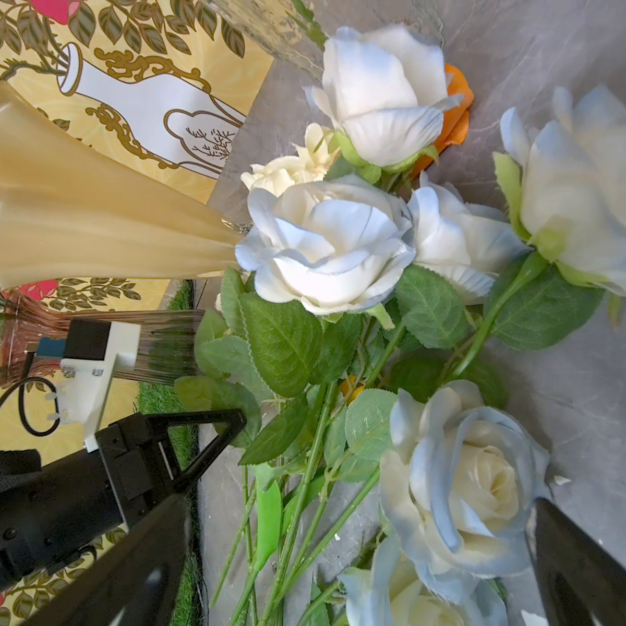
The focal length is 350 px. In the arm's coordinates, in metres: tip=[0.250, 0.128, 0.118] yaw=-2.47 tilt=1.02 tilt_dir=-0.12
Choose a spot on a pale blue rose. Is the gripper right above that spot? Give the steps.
Pale blue rose: at (462, 488)
Going straight down, the gripper lands at: (505, 470)
Error right in the image: about -0.010 m
Error up in the image: about -0.006 m
Image right, in the arm's axes = (cos(yaw), sin(yaw)) = (cos(-2.47), sin(-2.47)) = (-0.783, -0.622)
Image up, in the arm's axes = (-sin(yaw), cos(yaw)) = (0.622, -0.783)
Move = error right * image right + error up * image up = -0.010 * (-0.783, -0.622) + (-0.006) * (0.622, -0.783) = (0.004, 0.011) m
New position = tip + move = (0.250, 0.128) + (0.004, 0.011) = (0.254, 0.139) m
Distance to move = sqrt(0.004^2 + 0.011^2) = 0.012 m
Lined up (within 0.02 m)? 0.012 < 0.02, so yes
